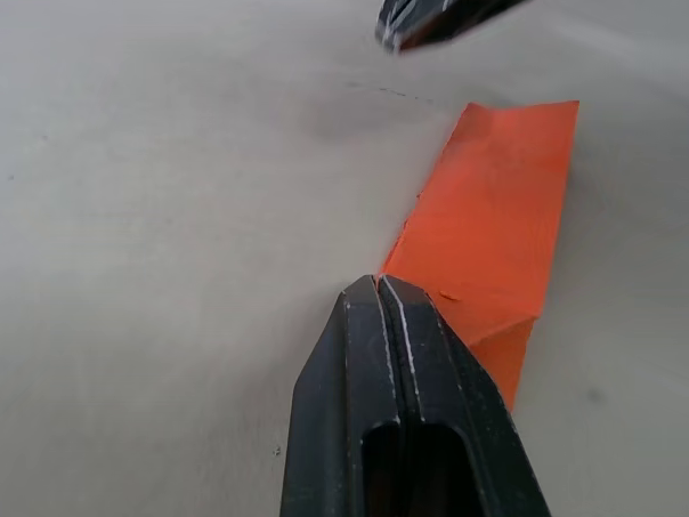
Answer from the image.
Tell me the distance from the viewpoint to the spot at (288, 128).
About 140mm

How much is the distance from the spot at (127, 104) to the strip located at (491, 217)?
About 114mm

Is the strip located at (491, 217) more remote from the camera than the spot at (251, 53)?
No

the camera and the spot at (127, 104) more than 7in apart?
No

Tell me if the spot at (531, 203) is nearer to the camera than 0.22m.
Yes

